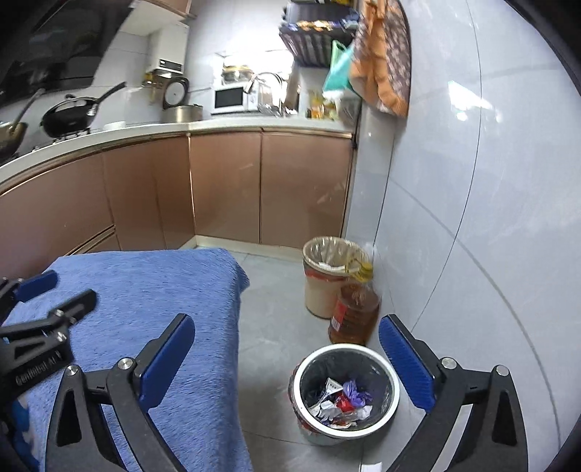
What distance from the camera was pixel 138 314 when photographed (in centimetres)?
30.2

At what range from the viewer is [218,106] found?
1416 mm

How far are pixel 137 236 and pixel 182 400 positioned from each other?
0.91 metres

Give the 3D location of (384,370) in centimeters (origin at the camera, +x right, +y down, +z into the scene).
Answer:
(24.1, 29.1, 45.8)

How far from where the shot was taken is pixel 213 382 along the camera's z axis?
0.23m

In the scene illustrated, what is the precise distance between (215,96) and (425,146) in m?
1.62

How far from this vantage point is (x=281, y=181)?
110.8 centimetres

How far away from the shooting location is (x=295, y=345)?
0.82 meters

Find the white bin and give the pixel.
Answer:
(343,393)

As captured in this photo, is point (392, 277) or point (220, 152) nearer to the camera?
point (392, 277)

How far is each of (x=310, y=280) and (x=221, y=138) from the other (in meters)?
0.86

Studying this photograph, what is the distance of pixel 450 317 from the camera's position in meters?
0.29

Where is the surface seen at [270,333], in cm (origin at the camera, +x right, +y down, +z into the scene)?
(-6.6, 32.7, 86.2)

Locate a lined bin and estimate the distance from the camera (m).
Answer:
(326, 275), 0.804 m

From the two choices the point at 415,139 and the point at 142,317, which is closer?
the point at 142,317

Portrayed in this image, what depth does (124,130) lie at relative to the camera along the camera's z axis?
0.61 metres

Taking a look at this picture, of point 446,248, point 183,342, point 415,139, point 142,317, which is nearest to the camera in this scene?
point 183,342

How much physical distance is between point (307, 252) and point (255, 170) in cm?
53.0

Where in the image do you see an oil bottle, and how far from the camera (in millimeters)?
(354, 314), 713 millimeters

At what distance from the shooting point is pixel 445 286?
33.1cm
